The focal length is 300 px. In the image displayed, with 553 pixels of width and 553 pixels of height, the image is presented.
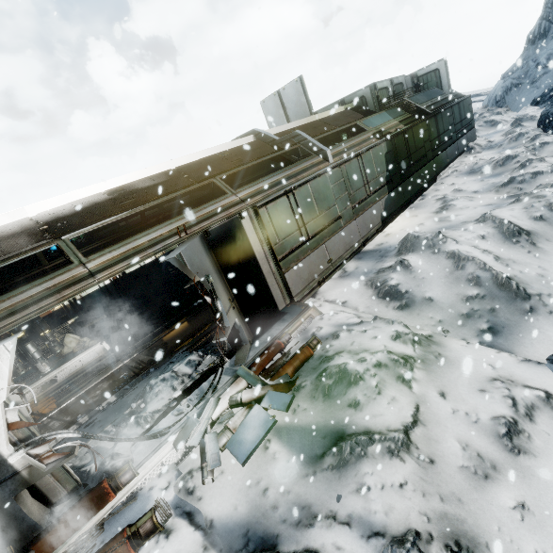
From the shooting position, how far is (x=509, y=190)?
10614mm

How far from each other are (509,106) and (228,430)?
34976mm

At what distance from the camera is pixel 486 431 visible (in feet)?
13.2

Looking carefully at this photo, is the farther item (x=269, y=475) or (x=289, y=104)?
(x=289, y=104)

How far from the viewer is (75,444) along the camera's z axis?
4446 millimetres

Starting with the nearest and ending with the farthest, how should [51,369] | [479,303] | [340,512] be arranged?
[340,512], [479,303], [51,369]

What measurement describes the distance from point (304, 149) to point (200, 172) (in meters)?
3.45

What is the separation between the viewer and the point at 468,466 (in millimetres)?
3733

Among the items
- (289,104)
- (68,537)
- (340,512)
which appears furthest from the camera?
(289,104)

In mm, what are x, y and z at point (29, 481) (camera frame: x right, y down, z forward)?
(-3319, 2755, 4180)

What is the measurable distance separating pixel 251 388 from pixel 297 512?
2464 mm

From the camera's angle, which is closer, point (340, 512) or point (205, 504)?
point (340, 512)

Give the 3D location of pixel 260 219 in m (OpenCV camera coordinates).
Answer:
(-0.38, -1.39, 7.19)

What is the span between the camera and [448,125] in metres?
15.0

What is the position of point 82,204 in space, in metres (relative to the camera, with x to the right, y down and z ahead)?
(-4.52, -1.69, 7.06)

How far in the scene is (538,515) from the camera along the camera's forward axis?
11.1ft

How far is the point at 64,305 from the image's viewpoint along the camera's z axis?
11629mm

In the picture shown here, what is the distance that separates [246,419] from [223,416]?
490 millimetres

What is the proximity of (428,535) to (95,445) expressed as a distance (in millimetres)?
5634

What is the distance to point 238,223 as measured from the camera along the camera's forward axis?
22.6 feet

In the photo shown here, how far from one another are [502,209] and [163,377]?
33.7 ft

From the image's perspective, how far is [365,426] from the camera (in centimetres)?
424

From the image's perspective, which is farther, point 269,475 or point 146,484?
point 146,484
